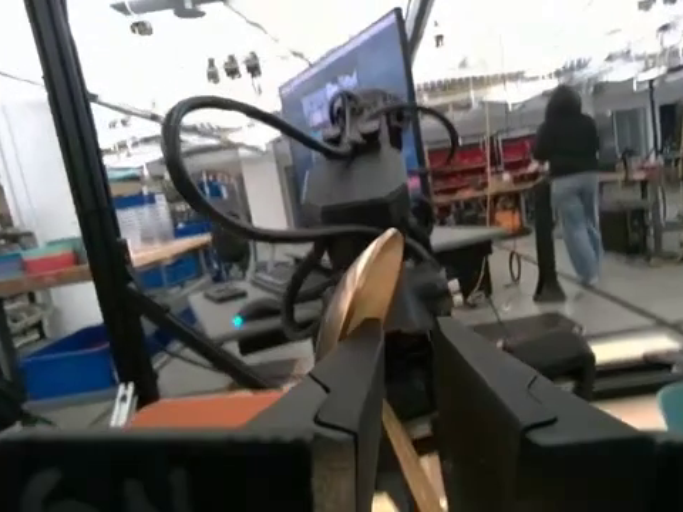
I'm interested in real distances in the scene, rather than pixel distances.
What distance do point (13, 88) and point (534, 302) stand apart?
4281mm

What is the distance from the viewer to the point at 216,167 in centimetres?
446.9

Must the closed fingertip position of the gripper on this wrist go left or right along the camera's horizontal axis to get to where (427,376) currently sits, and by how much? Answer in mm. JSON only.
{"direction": "right", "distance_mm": 29}

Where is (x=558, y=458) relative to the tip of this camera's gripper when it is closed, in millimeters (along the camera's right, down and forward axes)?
(10, 6, -54)

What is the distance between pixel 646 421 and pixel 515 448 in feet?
1.876

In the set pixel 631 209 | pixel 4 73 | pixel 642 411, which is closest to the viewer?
pixel 642 411

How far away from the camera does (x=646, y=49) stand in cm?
417.2

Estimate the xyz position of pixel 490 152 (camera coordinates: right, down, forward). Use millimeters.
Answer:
(1508, -1044, 4579)

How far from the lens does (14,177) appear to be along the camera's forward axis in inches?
139.92

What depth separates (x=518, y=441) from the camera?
0.063 m

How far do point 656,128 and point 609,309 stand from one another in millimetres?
2254

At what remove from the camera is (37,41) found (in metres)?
0.543

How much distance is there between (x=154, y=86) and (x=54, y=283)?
110.24 inches

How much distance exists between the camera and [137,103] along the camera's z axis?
13.664 ft

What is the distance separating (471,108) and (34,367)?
411.5cm

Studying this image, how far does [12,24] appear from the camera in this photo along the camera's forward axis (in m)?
3.478

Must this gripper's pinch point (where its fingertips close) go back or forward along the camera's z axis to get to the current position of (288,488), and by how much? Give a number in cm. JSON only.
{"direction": "back", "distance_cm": 7.1}

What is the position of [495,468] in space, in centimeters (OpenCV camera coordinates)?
(2.5, 3.5, 7.4)

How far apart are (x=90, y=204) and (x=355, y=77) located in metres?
0.727

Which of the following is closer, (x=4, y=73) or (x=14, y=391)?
(x=14, y=391)

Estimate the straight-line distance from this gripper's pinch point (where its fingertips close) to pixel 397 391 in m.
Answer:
0.142

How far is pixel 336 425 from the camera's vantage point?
6.1 cm

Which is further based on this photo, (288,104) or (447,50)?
(447,50)

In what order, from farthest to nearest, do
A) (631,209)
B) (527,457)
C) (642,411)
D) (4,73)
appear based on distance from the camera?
(631,209), (4,73), (642,411), (527,457)

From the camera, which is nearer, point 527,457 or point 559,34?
point 527,457

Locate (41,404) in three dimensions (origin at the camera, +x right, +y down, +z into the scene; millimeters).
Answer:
(-1390, 691, 2191)

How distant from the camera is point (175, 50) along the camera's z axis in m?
4.065
